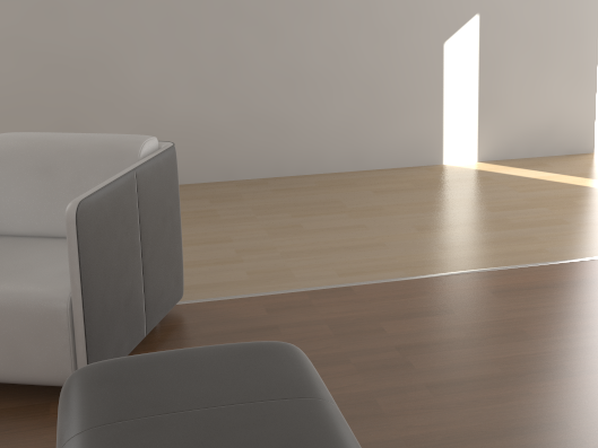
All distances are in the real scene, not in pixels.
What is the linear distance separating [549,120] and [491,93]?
457 millimetres

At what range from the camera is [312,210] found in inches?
209

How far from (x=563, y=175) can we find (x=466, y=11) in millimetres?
1161

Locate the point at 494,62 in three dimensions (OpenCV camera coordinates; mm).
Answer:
(1219, -1008, 6148)

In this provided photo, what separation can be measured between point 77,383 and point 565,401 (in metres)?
1.48

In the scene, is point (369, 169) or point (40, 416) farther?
point (369, 169)

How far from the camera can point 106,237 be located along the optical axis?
3204 mm

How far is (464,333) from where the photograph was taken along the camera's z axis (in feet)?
11.9

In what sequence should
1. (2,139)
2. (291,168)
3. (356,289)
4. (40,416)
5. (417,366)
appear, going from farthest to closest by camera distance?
(291,168), (356,289), (2,139), (417,366), (40,416)

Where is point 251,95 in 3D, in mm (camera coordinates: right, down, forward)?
(-277, -757, 5883)

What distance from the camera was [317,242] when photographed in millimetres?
4768

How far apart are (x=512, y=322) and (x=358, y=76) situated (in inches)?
103

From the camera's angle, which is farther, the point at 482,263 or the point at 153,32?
the point at 153,32

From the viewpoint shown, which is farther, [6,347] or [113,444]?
[6,347]

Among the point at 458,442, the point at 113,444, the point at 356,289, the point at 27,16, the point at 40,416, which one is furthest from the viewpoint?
the point at 27,16

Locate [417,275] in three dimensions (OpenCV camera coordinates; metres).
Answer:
(0.51, 0.22, 4.26)

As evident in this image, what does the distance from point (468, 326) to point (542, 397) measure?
0.61 metres

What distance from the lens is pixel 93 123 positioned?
5735 millimetres

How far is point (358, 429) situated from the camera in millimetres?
2983

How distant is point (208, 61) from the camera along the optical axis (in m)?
5.78

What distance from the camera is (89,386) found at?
100 inches

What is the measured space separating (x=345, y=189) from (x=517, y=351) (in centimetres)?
240

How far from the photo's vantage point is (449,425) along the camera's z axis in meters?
2.98
